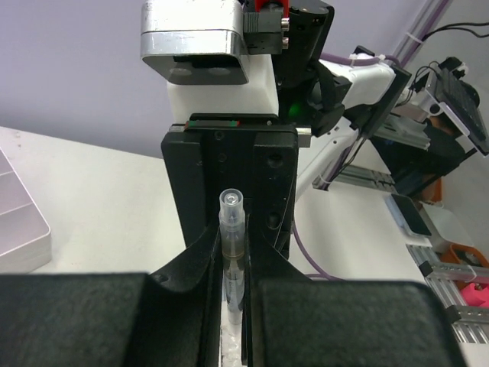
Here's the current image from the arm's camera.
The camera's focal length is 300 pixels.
**Question:** Is the white divided container at (24, 228) at a distance of less than 240 millimetres from the tips of the gripper fingers? Yes or no?
**Answer:** No.

